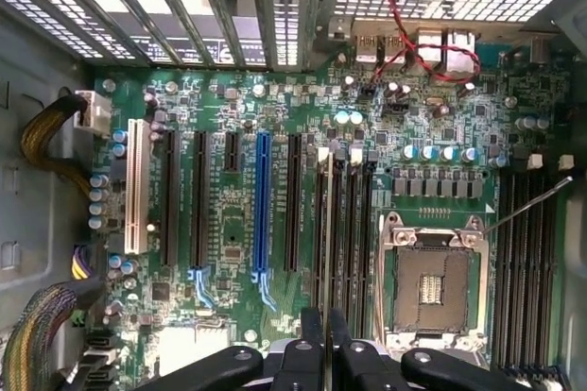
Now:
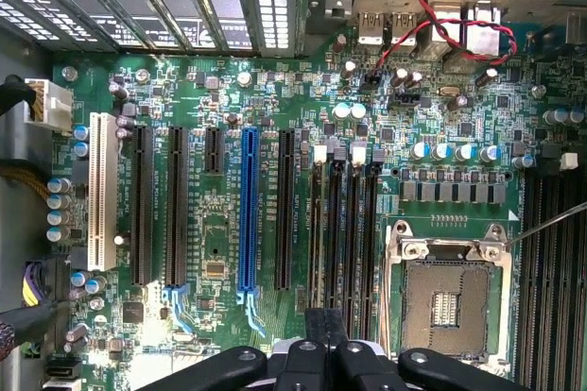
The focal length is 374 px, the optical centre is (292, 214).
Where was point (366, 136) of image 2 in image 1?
[362, 139]
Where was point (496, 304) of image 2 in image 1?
[475, 285]
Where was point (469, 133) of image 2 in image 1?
[451, 137]
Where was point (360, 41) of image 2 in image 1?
[358, 59]
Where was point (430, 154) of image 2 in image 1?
[418, 155]
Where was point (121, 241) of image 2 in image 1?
[152, 228]
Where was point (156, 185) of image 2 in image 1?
[182, 181]
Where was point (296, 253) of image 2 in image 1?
[302, 240]
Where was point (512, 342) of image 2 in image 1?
[490, 318]
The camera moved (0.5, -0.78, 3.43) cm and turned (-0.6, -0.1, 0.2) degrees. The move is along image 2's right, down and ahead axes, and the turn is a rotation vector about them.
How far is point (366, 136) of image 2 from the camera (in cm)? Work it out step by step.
Match in image 1: (362, 139)
Lens distortion: small
Corrected for the turn = (362, 139) rotated by (0.6, 0.1, -0.2) degrees = (363, 135)
Parallax in x = 363 - 366 = -3 px, too small to triangulate
Estimated depth ≈ 21.2 cm
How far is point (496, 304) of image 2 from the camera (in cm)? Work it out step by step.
Match in image 1: (475, 285)
Lens distortion: small
Corrected for the turn = (475, 285) rotated by (0.6, 0.1, -0.2) degrees = (476, 280)
Parallax in y = 280 - 304 = -24 px
Pixels from centre = 280 - 214 = 66 px
Depth = (focal length × move down - pixels from centre × move ahead) / parallax = (374 × (-0.78) - 66 × 3.43) / (-24) = (-291.72 - 226.38) / (-24) = -518.1 / (-24) = 21.6 cm
